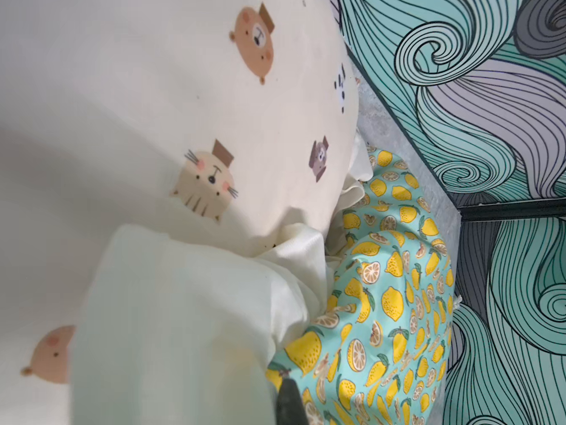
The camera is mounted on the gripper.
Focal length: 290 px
Looking at this photo, what's the depth of the surface at (x=470, y=414)?
A) 63.6 cm
B) 37.7 cm
Answer: A
What's the distance to the surface at (x=282, y=26) from the camera position?
A) 8.3 cm
B) 2.4 cm
C) 15.4 cm
D) 4.5 cm
Answer: C
Which one is closer up, the surface at (x=341, y=62) or the surface at (x=413, y=257)?
A) the surface at (x=413, y=257)
B) the surface at (x=341, y=62)
Answer: B
Which one is more in the foreground, the surface at (x=42, y=64) or the surface at (x=345, y=276)?
A) the surface at (x=345, y=276)
B) the surface at (x=42, y=64)
Answer: B
Distance from the surface at (x=345, y=276) to the surface at (x=42, y=64)?
A) 45.8 cm
B) 30.0 cm
C) 12.8 cm
D) 19.6 cm
Answer: D
